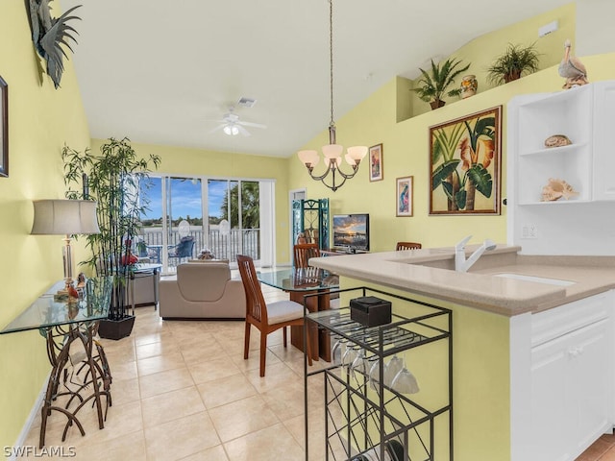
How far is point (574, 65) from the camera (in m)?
2.062
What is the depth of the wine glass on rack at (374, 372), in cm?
118.4
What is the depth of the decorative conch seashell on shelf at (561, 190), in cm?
215.8
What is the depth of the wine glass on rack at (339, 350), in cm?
136.4
